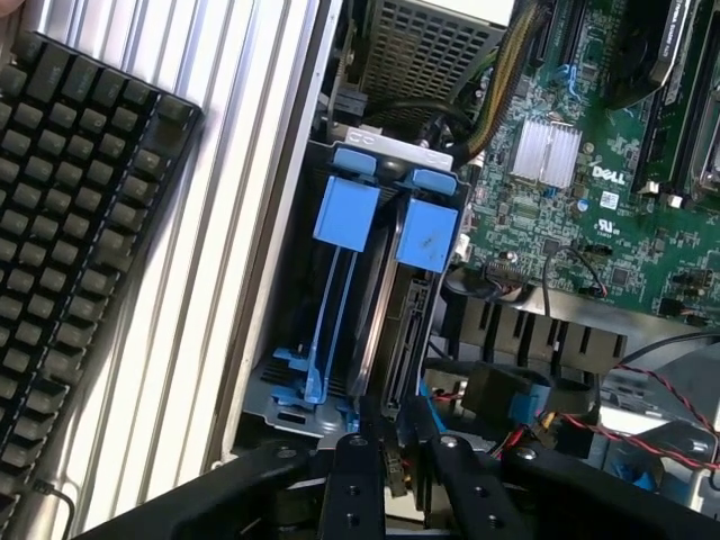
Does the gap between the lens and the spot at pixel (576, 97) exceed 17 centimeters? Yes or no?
Yes.

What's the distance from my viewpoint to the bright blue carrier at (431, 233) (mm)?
181 millimeters.

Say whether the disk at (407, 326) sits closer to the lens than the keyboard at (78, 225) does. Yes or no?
Yes.

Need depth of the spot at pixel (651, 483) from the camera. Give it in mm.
208 millimeters.

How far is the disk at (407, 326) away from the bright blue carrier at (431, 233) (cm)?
4.0 centimeters.

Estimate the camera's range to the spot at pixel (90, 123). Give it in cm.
28.8 centimeters.

